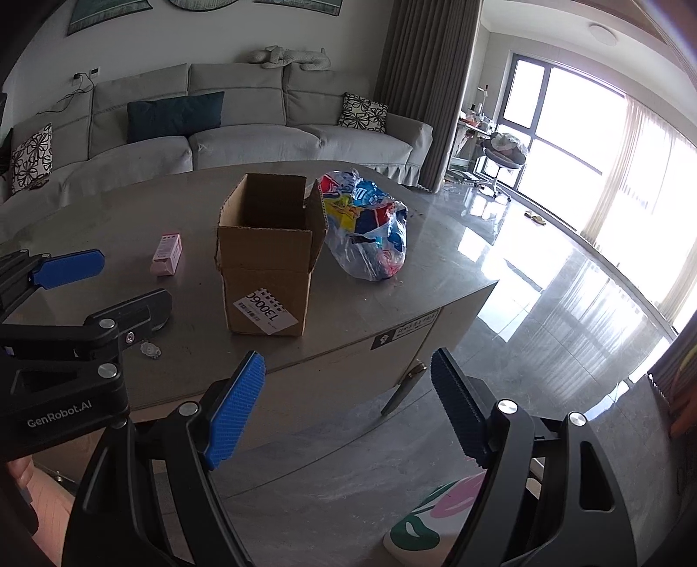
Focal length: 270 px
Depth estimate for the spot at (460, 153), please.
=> The depth is 126.8 in.
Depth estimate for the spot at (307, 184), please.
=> The depth is 24.8 in.
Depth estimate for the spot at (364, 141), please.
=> The depth is 62.1 in.
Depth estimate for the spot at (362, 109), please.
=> The depth is 71.7 in.
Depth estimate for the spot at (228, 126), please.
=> The depth is 53.9 in.
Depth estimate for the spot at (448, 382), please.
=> The depth is 3.7 in.
